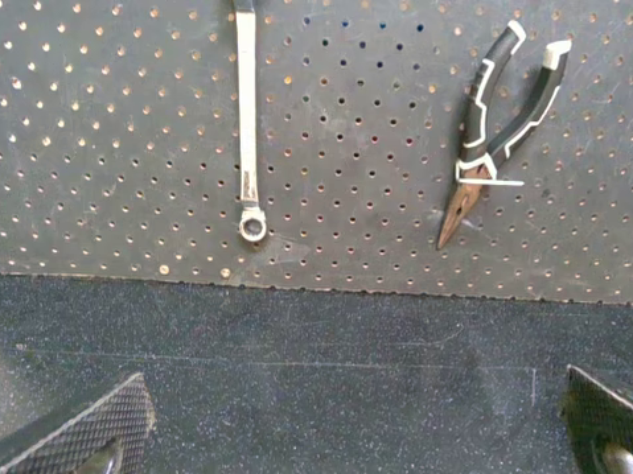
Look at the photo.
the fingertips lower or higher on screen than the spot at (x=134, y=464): higher
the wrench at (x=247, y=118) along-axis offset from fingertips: 241 mm
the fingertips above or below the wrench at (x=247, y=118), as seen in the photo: below
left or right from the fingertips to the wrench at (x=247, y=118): left
